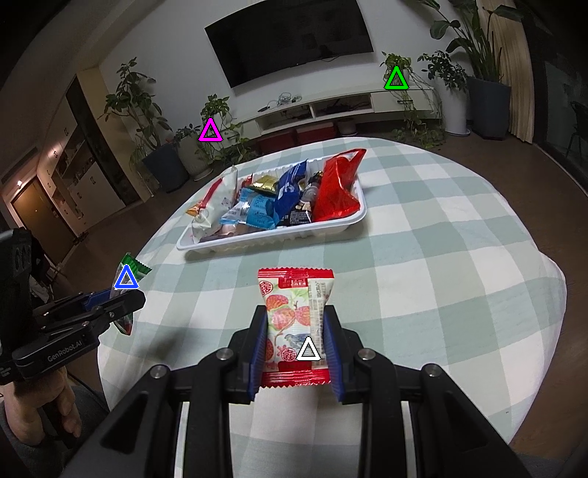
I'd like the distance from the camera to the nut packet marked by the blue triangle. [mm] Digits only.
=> 155
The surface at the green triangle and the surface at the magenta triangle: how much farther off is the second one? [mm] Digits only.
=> 635
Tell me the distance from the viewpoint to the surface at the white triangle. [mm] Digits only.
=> 99
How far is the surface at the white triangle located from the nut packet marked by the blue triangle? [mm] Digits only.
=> 164
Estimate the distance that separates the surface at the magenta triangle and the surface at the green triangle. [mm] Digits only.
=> 1706
